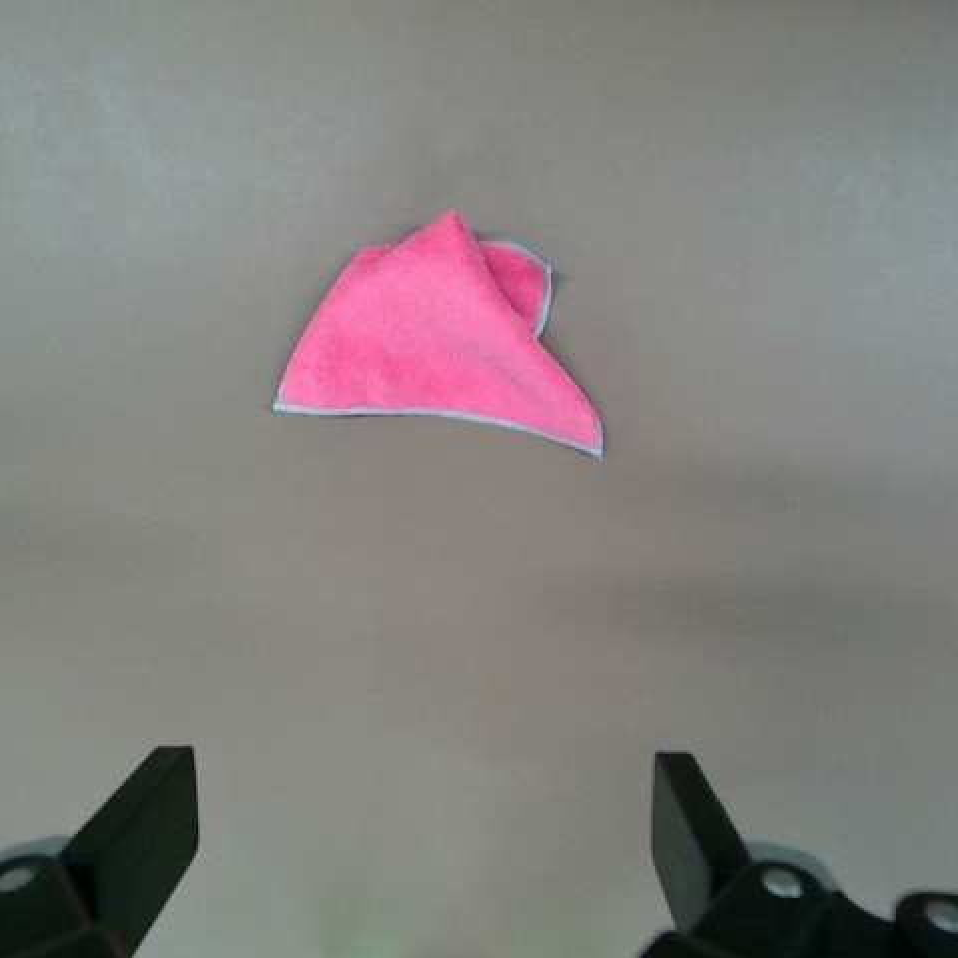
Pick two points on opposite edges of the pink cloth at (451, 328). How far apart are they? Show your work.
Real span ≈ 12.6 cm
Endpoints: (440, 414), (466, 226)
Apparent span = sqrt((466 - 440)^2 + (414 - 226)^2) = 190 px
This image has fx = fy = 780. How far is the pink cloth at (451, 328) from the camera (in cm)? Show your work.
Distance = focal length * real span / apparent span = 780 * 12.6 / 190 = 51.7 cm
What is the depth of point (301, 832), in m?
0.63
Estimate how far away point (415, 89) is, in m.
0.49
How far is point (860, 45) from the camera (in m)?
0.48
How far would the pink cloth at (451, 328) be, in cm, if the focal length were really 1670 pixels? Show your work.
Distance = focal length * real span / apparent span = 1670 * 12.6 / 190 = 110.7 cm
